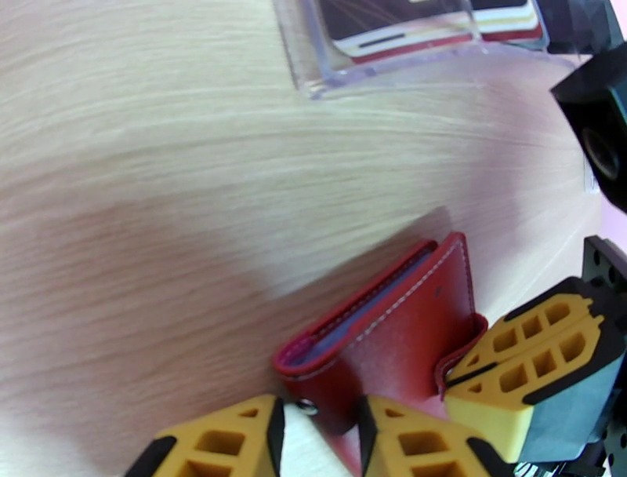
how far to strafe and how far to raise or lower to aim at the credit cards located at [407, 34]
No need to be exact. Move 20 millimetres to the right and 100 millimetres up.
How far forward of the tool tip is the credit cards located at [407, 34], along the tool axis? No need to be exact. Roughly 24 millimetres.
